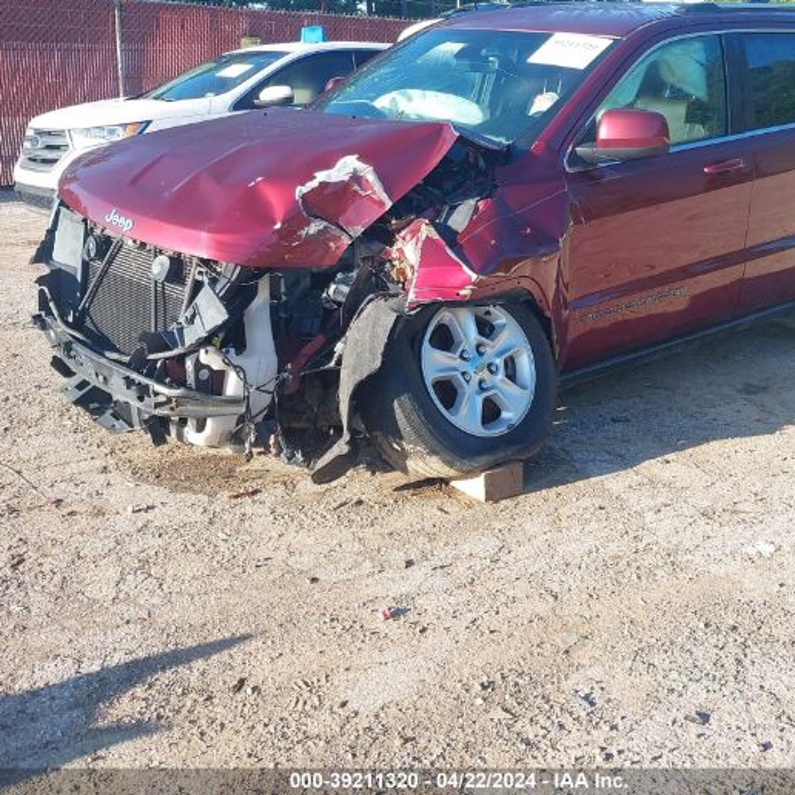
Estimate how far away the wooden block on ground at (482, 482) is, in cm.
396.3
